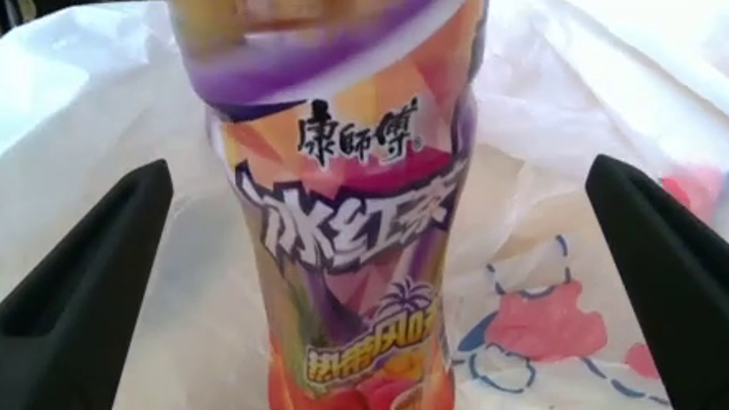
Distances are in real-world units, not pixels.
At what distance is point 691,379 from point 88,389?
0.10m

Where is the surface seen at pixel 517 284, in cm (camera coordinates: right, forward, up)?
(6.6, 23.8, -3.4)

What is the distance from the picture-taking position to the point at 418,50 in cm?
9.0

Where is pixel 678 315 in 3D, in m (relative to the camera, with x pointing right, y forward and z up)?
(0.053, 0.094, -0.019)

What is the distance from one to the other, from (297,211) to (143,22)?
0.06m

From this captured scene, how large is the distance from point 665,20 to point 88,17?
0.17 metres

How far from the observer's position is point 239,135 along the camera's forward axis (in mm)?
101

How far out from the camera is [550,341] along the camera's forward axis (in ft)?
0.74

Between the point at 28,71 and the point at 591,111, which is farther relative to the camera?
the point at 591,111

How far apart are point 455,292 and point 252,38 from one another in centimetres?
17.8

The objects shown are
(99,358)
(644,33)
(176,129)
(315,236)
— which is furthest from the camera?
(644,33)

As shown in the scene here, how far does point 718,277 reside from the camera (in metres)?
0.09

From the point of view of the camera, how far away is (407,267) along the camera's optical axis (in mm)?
126

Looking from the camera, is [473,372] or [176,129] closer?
[176,129]

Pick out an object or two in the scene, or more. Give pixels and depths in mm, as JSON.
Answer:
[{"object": "bottle", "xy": [346, 231], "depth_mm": 110}, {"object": "bag", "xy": [609, 97], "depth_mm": 196}]

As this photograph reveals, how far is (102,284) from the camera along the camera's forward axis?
8.6 cm

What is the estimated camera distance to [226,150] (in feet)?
0.35

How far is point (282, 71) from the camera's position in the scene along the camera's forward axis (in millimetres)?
89
